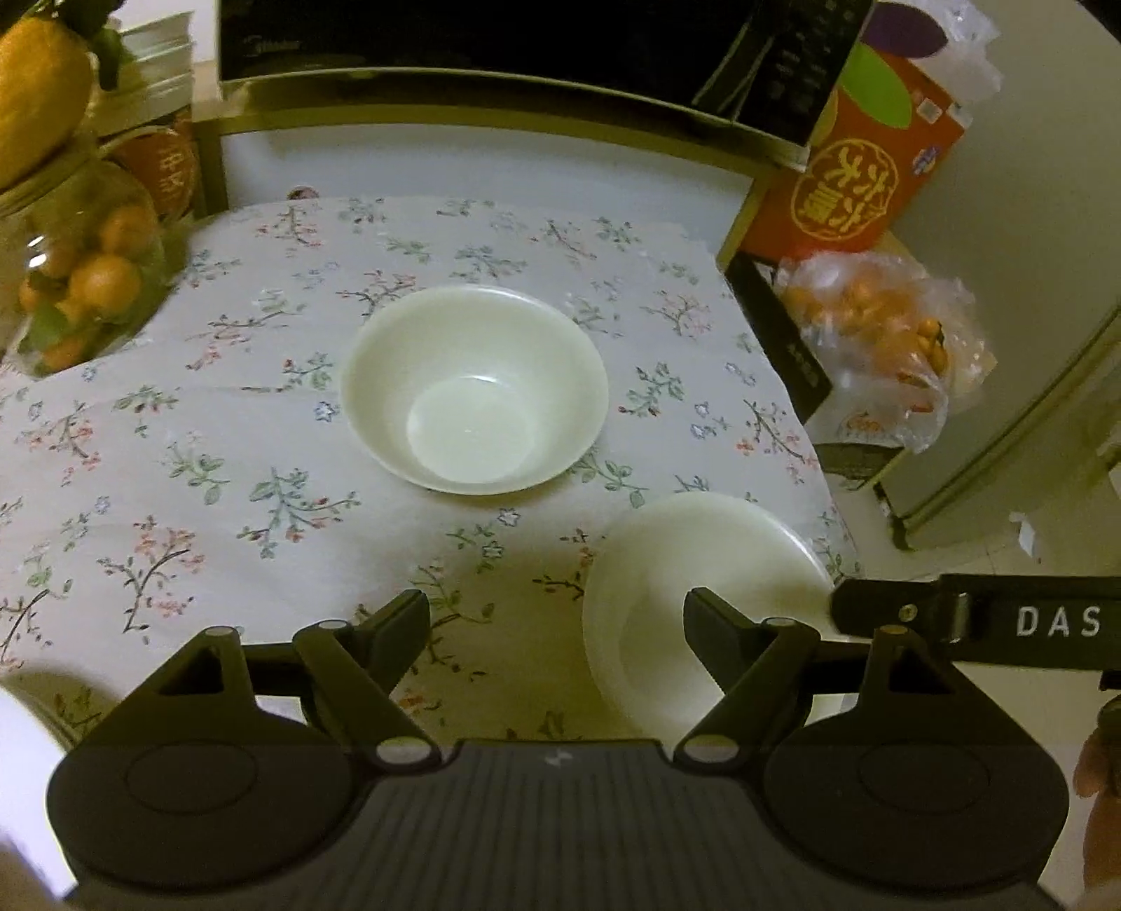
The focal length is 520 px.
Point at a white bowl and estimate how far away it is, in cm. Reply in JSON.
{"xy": [469, 387], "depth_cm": 25.7}
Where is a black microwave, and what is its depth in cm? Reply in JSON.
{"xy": [761, 64], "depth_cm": 25.9}
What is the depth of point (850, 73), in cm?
29.2
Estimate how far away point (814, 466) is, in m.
0.284
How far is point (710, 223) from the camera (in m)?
0.438
